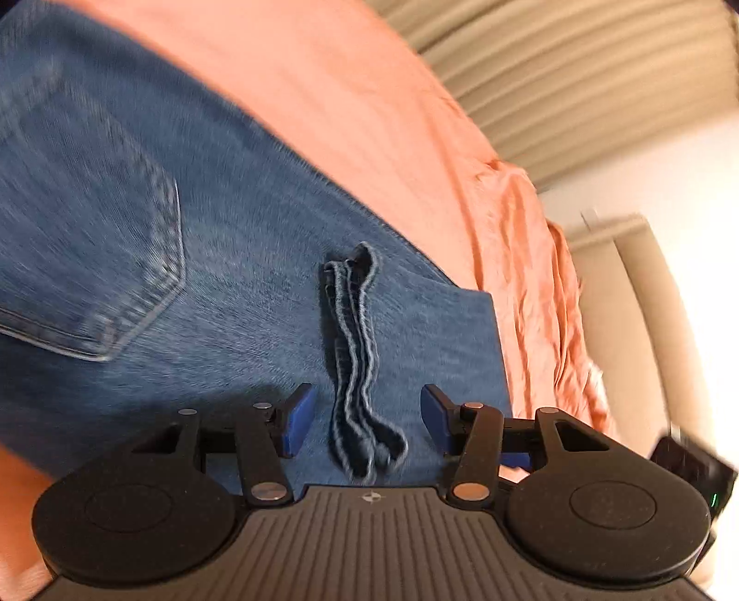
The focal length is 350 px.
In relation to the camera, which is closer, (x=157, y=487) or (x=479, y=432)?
(x=157, y=487)

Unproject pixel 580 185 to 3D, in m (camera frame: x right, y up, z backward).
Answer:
(1.102, 0.677, -1.532)

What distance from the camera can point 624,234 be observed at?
4.121 feet

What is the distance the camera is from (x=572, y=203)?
1.549 metres

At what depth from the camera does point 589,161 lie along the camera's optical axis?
57.39 inches

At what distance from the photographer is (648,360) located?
1113 mm

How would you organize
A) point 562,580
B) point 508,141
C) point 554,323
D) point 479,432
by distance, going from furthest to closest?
point 508,141
point 554,323
point 479,432
point 562,580

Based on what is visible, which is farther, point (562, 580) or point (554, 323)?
point (554, 323)

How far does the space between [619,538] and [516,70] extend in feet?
5.101

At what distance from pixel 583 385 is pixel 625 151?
147.2cm

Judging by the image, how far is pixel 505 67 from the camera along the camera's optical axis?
3.525 feet

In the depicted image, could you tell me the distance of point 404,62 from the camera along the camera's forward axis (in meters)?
0.568

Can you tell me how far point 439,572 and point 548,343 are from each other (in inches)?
28.95

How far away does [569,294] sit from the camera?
33.34 inches

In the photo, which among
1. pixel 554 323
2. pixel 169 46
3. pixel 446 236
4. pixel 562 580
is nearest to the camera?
pixel 562 580

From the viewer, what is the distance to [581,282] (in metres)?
1.336

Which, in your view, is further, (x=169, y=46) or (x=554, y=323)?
(x=554, y=323)

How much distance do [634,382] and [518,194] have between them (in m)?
0.987

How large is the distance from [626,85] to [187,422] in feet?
6.115

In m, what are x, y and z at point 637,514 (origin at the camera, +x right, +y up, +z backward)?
(0.051, -0.039, -0.043)

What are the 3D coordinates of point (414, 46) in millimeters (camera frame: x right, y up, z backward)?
(149, 997, -1021)

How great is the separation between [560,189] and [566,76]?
67.6cm

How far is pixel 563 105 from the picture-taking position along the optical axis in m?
1.196
